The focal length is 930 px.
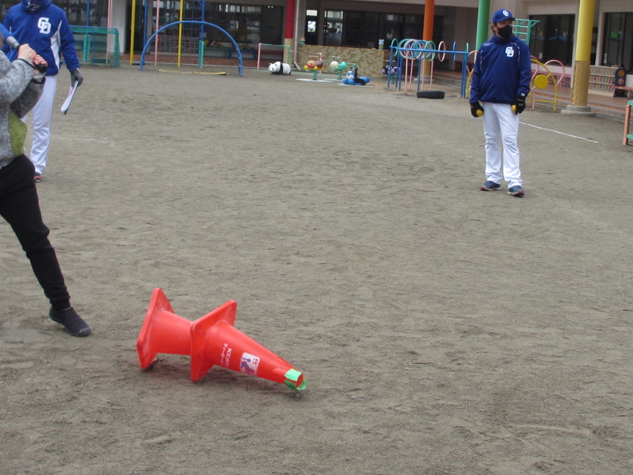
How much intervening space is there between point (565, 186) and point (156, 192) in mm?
4829

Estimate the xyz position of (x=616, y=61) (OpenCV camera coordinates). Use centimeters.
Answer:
(976, -571, 2981)

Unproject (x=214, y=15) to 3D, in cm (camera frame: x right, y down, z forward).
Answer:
(-471, -1018, 4193)

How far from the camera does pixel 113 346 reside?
190 inches

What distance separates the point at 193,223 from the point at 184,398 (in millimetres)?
3628

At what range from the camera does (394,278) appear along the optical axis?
21.0ft

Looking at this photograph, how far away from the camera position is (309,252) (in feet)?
23.0

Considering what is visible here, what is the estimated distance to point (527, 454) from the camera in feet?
12.5

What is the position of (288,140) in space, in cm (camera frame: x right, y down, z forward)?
(-41, -146, 1387)

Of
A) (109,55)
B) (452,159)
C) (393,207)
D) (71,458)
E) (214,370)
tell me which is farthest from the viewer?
(109,55)

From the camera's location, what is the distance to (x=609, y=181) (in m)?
11.5

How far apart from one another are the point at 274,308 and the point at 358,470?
6.66ft

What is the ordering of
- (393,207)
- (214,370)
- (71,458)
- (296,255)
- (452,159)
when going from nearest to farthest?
(71,458)
(214,370)
(296,255)
(393,207)
(452,159)

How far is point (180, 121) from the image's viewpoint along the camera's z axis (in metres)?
15.7

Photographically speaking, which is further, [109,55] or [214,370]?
[109,55]

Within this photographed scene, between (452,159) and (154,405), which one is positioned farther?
(452,159)

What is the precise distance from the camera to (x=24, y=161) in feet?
16.1

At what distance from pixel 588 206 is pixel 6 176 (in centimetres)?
654

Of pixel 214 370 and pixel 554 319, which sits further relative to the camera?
pixel 554 319

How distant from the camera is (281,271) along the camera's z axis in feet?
21.0

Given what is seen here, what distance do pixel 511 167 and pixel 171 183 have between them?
3604mm

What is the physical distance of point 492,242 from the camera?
7.68 metres

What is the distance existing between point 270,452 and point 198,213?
466 cm
